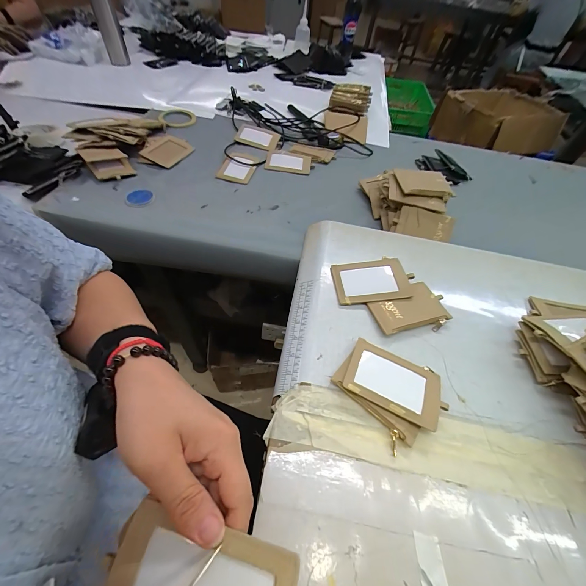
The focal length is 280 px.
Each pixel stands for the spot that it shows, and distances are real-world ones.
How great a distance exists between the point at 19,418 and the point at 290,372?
249 mm

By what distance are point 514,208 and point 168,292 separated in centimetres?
97.0

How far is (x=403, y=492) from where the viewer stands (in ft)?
0.93

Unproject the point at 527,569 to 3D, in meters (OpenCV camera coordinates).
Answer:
(0.217, 0.256, 0.255)

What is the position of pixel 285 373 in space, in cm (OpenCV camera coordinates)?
(-0.9, 10.4, 35.8)

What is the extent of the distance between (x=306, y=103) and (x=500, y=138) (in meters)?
0.90

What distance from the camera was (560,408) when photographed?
348 mm

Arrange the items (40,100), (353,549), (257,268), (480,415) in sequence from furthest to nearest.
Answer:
(40,100) > (257,268) > (480,415) > (353,549)

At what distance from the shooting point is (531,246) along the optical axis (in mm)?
739

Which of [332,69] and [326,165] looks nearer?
[326,165]

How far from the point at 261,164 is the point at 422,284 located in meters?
0.47

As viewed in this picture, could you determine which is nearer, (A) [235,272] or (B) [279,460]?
(B) [279,460]

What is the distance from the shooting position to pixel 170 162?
2.120ft

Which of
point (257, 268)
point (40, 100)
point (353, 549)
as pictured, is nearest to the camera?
point (353, 549)

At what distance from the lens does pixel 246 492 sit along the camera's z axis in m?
0.18

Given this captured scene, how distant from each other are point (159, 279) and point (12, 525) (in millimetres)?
603

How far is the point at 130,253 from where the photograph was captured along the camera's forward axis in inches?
20.73

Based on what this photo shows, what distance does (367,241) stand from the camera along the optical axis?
50.5 centimetres

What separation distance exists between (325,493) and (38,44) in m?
1.32

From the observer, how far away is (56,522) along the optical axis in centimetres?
18.6

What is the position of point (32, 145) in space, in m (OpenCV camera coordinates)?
(-0.569, -0.323, 0.602)

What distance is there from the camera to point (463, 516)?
276 millimetres
